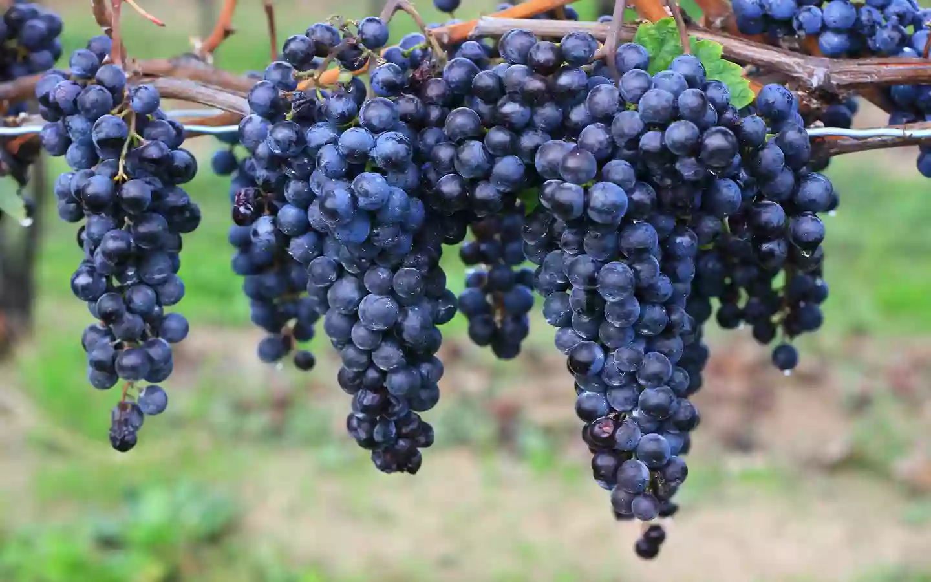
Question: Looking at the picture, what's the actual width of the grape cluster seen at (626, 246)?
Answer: 8.8 centimeters.

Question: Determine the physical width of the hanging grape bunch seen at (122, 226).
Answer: 5.9 centimeters.

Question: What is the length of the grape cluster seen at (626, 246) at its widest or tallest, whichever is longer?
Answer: 21.2 centimeters.

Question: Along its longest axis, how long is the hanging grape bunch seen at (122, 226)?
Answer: 18.5 centimeters.

